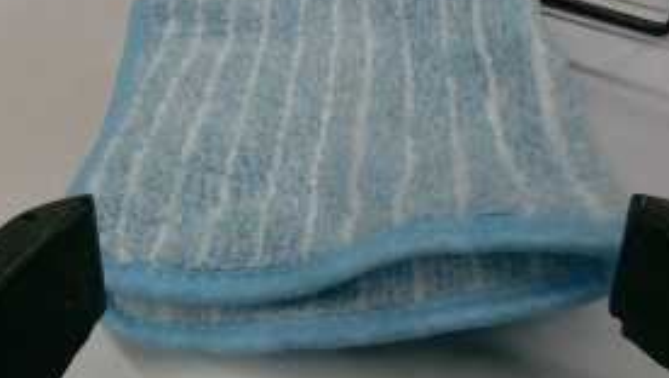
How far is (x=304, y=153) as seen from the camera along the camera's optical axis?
0.171m

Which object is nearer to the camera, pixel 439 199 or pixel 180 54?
pixel 439 199

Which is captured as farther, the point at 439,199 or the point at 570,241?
the point at 439,199

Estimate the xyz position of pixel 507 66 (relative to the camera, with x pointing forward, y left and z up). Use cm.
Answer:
(17.1, -5.5, 3.9)

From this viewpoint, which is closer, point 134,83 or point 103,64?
point 134,83

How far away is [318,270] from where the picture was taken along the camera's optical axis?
136 millimetres

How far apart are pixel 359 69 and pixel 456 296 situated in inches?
3.64

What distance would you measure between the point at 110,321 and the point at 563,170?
0.442ft

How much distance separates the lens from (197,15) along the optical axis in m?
0.208

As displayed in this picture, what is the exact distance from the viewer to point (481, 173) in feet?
0.494

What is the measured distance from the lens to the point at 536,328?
13.6 cm

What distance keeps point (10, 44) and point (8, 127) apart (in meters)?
0.067

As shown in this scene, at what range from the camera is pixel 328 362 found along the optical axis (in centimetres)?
14.0

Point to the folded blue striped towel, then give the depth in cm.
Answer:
[340, 161], 16.7 cm

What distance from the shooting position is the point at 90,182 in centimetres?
17.4

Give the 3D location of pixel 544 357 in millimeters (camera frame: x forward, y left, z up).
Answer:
(132, -51, -41)

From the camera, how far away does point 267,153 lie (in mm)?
172

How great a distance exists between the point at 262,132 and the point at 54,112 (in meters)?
0.109
